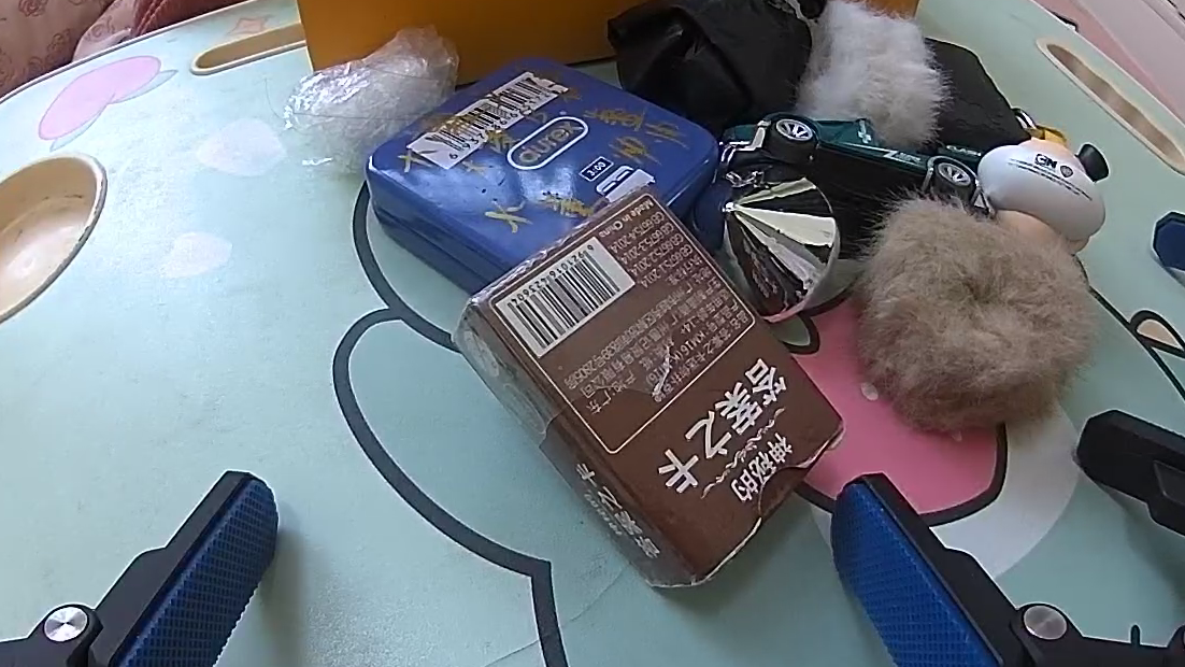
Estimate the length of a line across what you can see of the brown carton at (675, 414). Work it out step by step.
Physical size ≈ 5.3 cm
Endpoints: (544, 252), (763, 522)
Size in pixels = √((763 - 544)² + (522 - 252)²) = 348 px
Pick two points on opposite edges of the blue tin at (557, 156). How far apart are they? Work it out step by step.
Physical size ≈ 7.4 cm
Endpoints: (375, 218), (676, 116)
Size in pixels = √((676 - 375)² + (218 - 116)²) = 318 px
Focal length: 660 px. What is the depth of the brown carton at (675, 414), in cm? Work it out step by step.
Distance from the camera = focal length · physical size / size in pixels = 660 · 5.3 / 348 = 10.1 cm
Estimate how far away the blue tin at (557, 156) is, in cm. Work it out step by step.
Distance from the camera = focal length · physical size / size in pixels = 660 · 7.4 / 318 = 15.4 cm
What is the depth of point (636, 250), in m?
0.103
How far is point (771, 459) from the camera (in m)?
0.097
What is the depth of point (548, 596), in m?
0.103
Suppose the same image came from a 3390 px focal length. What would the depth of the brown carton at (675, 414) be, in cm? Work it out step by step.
Distance from the camera = focal length · physical size / size in pixels = 3390 · 5.3 / 348 = 51.6 cm
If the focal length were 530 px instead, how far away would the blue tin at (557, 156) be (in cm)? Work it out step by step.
Distance from the camera = focal length · physical size / size in pixels = 530 · 7.4 / 318 = 12.3 cm
